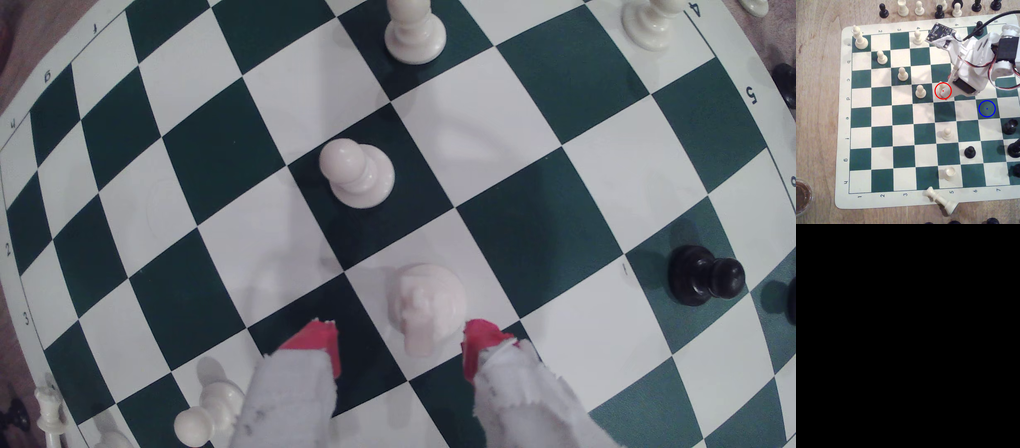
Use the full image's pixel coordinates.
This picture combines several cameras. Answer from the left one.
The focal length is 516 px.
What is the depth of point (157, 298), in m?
0.15
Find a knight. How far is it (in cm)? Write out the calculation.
Pixel: (424, 301)
Opposite edges: (409, 265), (444, 342)
Size in pixels = √((444 - 409)² + (342 - 265)²) = 85 px
True size ≈ 2.3 cm
Distance = focal length × true size / size in pixels = 516 × 2.3 / 85 = 14.0 cm
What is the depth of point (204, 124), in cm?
14.9
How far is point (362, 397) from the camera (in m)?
0.14
